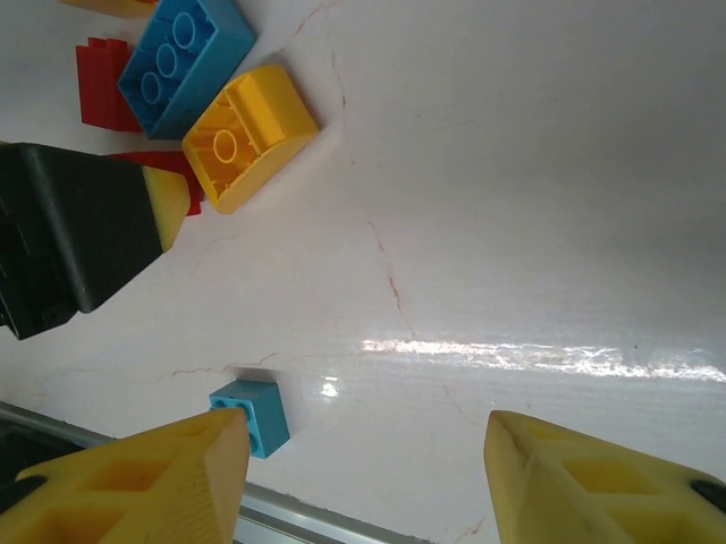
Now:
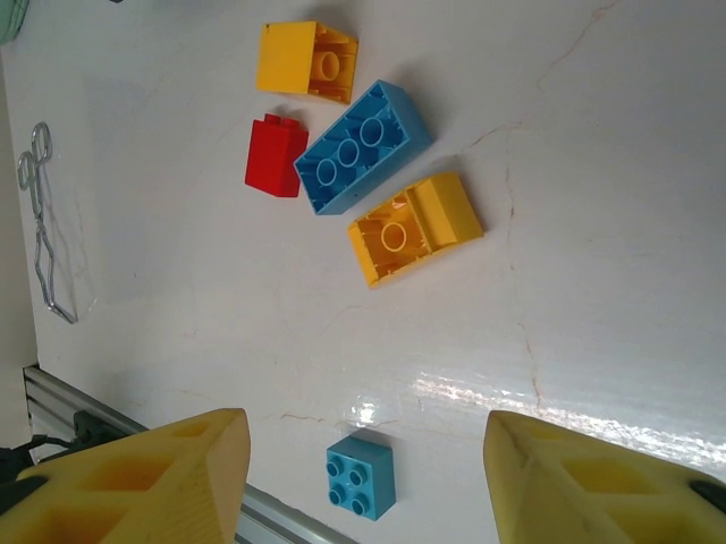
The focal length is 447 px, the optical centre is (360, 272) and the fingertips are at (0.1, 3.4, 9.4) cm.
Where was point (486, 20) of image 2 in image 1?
out of view
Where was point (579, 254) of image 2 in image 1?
[412, 133]
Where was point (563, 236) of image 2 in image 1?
[394, 117]
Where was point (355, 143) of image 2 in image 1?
[171, 47]
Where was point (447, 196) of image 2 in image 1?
[270, 91]
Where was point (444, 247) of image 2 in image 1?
[273, 146]
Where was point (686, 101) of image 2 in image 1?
out of view
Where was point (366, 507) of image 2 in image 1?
[255, 446]
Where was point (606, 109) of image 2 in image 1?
out of view
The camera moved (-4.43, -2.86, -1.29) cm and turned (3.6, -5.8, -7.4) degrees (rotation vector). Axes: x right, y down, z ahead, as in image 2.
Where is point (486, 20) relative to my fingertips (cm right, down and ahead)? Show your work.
In image 1: out of view, so can't triangulate
Estimated depth ≈ 18.2 cm
Right of the camera ≈ 5.2 cm
Down from the camera ≈ -10.4 cm
Offset = (right, down, depth) - fingertips = (5.2, -10.4, 18.2) - (0.1, 3.4, 9.4) = (5.1, -13.8, 8.8) cm
Between the fingers? no
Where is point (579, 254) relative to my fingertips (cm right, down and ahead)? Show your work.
In image 1: (412, 133)
Lens distortion: small
Without the rotation = (412, 133) rotated by (-3.6, 5.8, 7.4) degrees = (473, 172)
Parallax in x = 473 - 579 = -106 px
Pixels from centre = 473 - 360 = 113 px
Depth = (focal length * move right - pixels from centre * move ahead) / parallax = (447 * (-4.43) - 113 * (-1.29)) / (-106) = (-1980.21 - (-145.77)) / (-106) = -1834.44 / (-106) = 17.3 cm
Right of the camera = (x - centre x) * depth / focal length = (579 - 360) * 17.3 / 447 = 8.5 cm
Down from the camera = (y - centre y) * depth / focal length = (254 - 272) * 17.3 / 447 = -0.7 cm
Offset = (right, down, depth) - fingertips = (8.5, -0.7, 17.3) - (0.1, 3.4, 9.4) = (8.4, -4.1, 7.9) cm
Between the fingers? no
